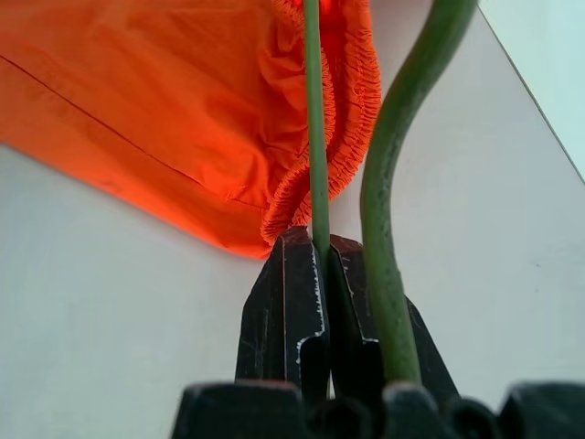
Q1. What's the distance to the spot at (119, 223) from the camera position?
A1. 175 millimetres

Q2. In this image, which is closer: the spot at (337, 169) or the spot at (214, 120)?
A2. the spot at (337, 169)

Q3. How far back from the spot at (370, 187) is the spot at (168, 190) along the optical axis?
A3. 114 millimetres

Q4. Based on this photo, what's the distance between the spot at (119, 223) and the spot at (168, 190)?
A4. 29 millimetres

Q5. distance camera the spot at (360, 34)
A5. 120 millimetres

